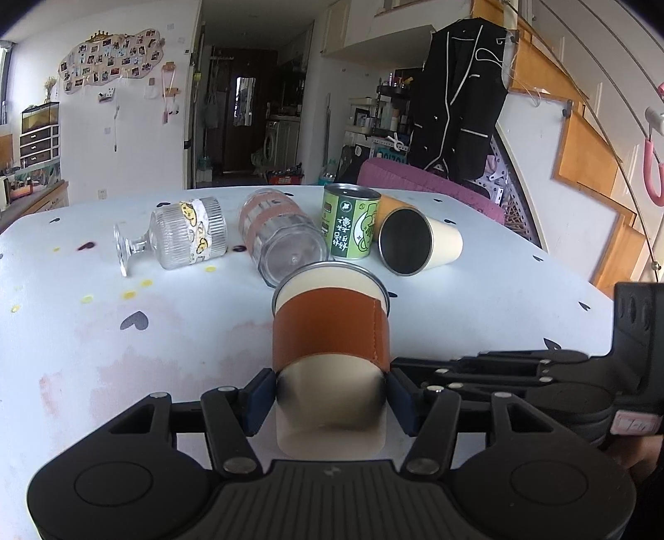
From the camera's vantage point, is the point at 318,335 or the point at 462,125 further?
the point at 462,125

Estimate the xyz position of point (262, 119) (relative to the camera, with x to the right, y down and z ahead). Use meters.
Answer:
(-0.974, -2.601, 3.752)

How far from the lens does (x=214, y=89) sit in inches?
125.71

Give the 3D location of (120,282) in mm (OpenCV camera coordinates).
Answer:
(-229, -23, 281)

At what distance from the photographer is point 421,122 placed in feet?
3.404

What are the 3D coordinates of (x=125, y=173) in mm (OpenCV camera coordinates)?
(-1630, -1022, 1897)

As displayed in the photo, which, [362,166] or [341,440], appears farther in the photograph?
[362,166]

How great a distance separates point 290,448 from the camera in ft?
0.401

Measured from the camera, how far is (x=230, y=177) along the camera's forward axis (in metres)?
3.751

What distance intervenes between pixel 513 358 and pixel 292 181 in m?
2.676

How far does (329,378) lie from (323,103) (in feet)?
8.520

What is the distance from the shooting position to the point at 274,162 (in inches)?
135.28

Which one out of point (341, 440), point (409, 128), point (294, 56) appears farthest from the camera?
point (294, 56)

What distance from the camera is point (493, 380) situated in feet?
0.472

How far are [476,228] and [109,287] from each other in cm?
66.9

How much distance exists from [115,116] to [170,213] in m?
2.374

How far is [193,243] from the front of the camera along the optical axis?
0.971 ft

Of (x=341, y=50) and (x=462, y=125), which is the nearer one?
(x=462, y=125)

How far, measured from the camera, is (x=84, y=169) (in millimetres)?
1699

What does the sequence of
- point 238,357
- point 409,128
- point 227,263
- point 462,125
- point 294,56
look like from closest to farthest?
point 238,357 → point 227,263 → point 462,125 → point 409,128 → point 294,56

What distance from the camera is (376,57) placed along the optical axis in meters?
1.626

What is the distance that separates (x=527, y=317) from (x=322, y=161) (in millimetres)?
2434

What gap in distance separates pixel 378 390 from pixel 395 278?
0.825 ft
